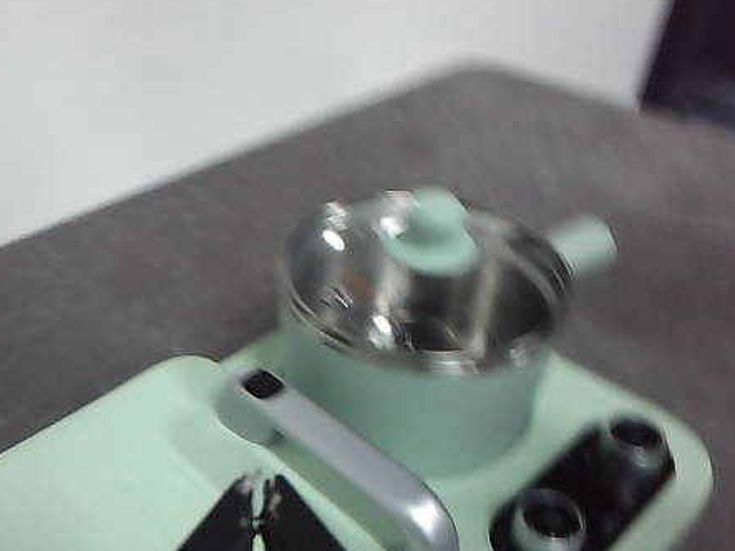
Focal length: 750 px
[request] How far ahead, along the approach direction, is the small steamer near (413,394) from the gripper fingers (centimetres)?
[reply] 23.2 cm
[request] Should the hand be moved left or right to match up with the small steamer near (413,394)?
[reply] right
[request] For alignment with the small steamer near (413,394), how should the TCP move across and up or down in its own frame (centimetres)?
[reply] 7.5 cm to the right, then 9.4 cm down
